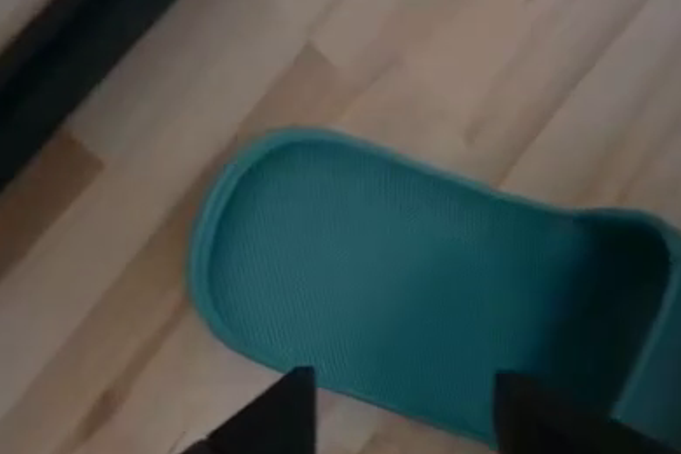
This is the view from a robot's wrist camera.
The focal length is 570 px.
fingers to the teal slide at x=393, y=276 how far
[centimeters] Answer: 9.3 cm
